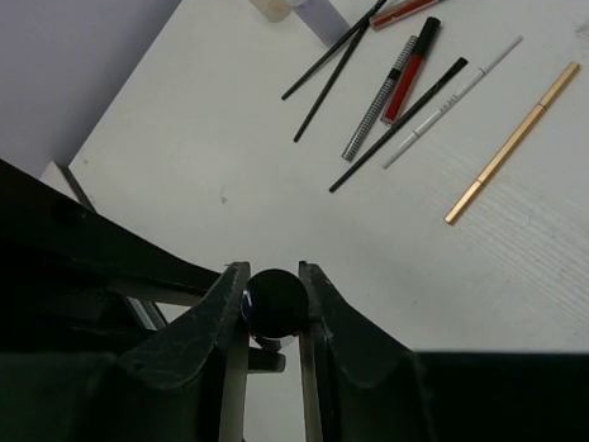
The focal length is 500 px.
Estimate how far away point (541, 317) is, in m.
0.34
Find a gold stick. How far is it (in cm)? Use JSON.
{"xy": [564, 79], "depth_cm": 37.1}
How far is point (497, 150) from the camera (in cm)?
38.8
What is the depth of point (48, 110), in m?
0.70
